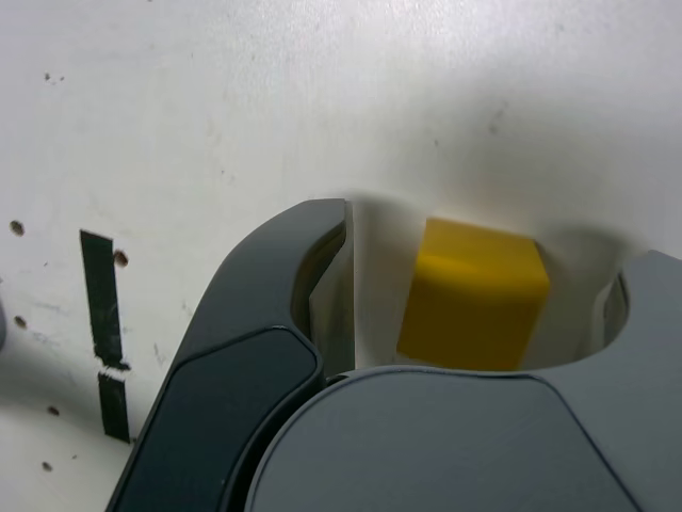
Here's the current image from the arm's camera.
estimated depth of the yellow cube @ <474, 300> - 121 mm
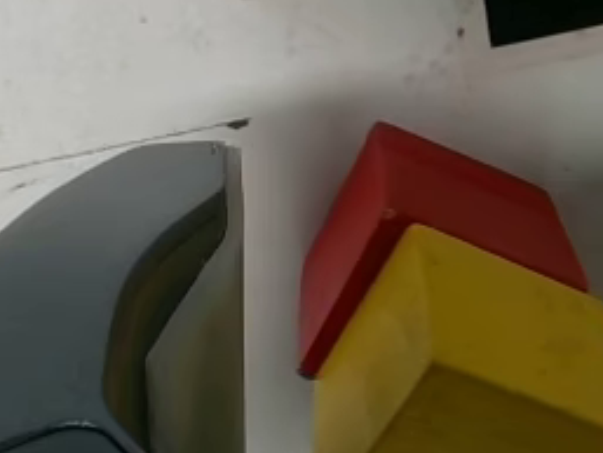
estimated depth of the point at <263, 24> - 175 mm
